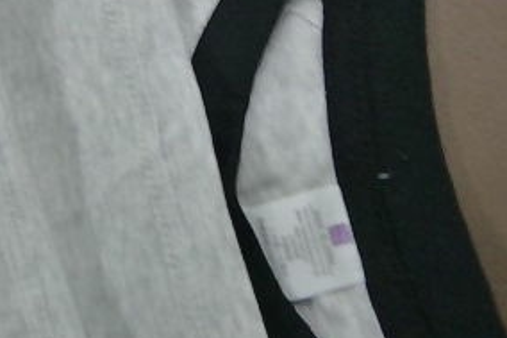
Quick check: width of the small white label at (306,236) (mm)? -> 23 mm.
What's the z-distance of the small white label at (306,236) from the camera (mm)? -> 217 mm.
